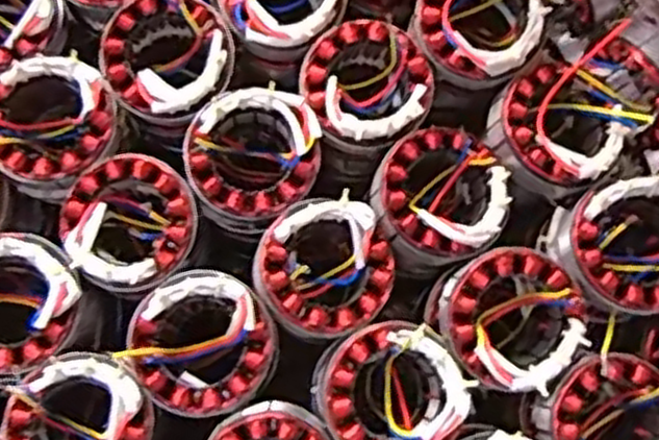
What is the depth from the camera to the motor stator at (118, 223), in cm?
54.4
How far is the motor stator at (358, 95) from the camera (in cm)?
55.8
